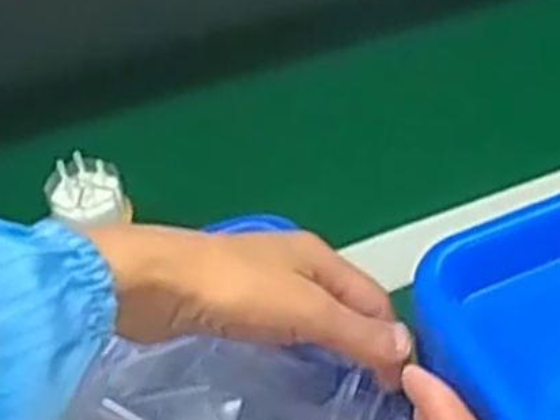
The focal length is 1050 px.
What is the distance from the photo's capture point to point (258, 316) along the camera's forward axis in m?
0.41

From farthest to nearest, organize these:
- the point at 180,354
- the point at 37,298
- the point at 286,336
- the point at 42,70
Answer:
the point at 42,70, the point at 180,354, the point at 286,336, the point at 37,298

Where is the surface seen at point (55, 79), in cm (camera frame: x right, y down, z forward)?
(-33.3, -19.4, 166.0)

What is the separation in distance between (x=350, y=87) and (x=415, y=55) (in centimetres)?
5.5

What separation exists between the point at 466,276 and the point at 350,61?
35.2 centimetres

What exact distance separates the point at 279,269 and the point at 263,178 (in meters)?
0.39

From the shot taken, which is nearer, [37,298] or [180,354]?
[37,298]

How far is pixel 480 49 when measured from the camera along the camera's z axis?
78.9 centimetres

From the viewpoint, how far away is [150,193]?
793mm

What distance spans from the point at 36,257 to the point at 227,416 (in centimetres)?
15.1

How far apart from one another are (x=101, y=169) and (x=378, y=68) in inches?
10.88

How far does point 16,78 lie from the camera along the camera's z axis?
166.1 centimetres

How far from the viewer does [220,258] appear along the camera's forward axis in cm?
39.9

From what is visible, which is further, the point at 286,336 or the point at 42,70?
the point at 42,70

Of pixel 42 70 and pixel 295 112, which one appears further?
pixel 42 70

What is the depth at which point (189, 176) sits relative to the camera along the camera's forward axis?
2.600 ft

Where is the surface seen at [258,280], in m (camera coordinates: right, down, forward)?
(-0.008, 0.027, 0.404)

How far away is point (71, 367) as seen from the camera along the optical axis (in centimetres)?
35.6

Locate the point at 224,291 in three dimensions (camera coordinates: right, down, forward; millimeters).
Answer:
(-20, 31, 399)

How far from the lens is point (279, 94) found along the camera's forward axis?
0.79 m

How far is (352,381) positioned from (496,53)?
398 millimetres

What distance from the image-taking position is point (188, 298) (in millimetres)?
395

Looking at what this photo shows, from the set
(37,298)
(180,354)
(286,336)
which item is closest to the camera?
(37,298)
